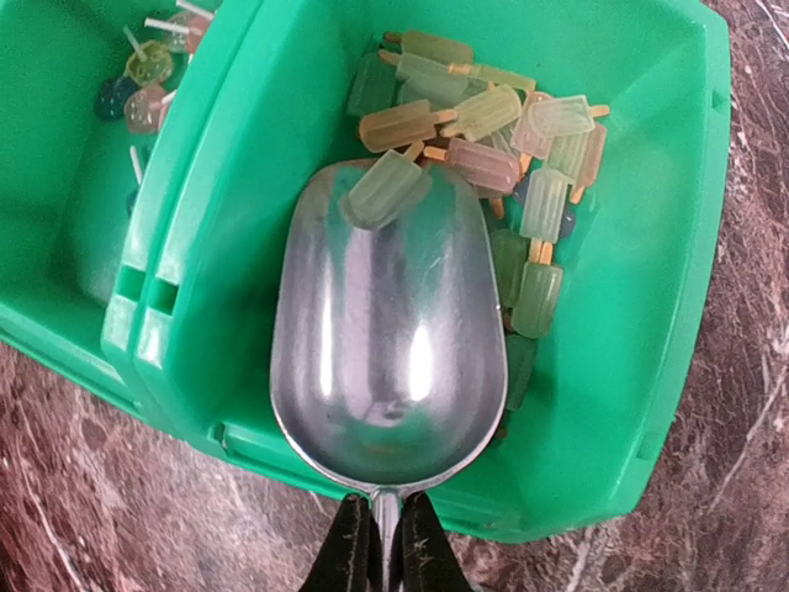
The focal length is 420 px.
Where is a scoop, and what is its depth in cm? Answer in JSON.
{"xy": [390, 358], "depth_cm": 10.1}
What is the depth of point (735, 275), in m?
0.158
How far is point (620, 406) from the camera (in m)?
0.094
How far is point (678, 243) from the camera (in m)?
0.087
